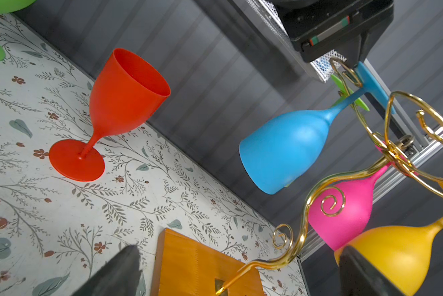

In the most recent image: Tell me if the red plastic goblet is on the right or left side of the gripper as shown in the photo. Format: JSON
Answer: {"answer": "left"}
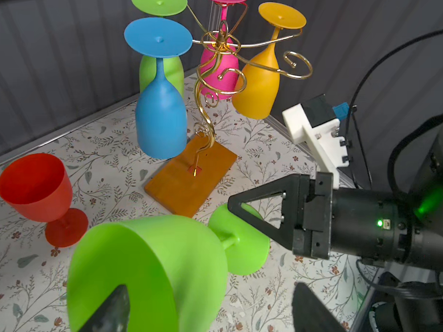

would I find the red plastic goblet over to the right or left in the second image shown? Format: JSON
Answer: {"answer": "left"}
